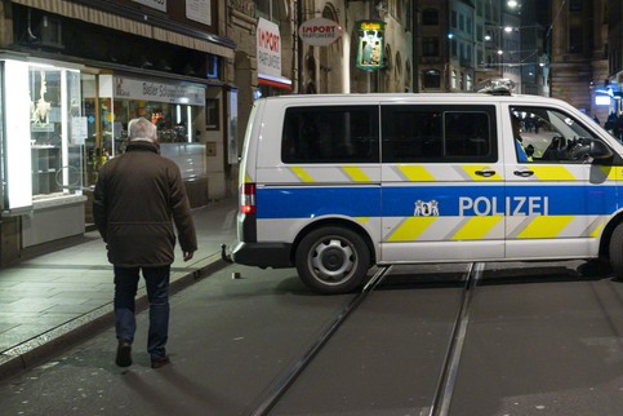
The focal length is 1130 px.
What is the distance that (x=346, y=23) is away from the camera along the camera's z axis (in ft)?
128

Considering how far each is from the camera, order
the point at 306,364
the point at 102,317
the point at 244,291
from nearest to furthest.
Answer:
the point at 306,364
the point at 102,317
the point at 244,291

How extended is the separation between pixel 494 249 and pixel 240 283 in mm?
2861

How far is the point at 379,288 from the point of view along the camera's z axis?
11584mm

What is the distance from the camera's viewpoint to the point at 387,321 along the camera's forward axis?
31.5 ft

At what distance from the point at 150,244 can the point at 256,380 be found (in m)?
1.17

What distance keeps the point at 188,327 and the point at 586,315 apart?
3.37 meters

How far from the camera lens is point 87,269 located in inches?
507

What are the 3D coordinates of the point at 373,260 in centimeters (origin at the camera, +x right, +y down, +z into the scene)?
(62, 52, 1124)

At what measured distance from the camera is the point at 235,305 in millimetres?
10746

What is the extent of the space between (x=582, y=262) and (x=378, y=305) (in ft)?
11.9

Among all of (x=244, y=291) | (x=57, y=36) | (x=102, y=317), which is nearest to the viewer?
(x=102, y=317)

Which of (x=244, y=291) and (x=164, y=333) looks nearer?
(x=164, y=333)

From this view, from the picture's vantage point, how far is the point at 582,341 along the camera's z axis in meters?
8.33

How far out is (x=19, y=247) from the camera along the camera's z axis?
13.6 metres

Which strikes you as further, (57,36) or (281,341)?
(57,36)

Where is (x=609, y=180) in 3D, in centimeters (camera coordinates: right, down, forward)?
(299, -28, 1119)

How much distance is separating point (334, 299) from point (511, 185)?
2.08 meters

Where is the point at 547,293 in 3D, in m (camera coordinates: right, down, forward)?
(2.28, 0.83, 10.79)

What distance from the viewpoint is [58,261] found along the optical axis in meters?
13.6

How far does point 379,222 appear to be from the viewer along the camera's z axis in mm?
11097

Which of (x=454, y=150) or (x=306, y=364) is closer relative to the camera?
(x=306, y=364)

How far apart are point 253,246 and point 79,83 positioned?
5828mm
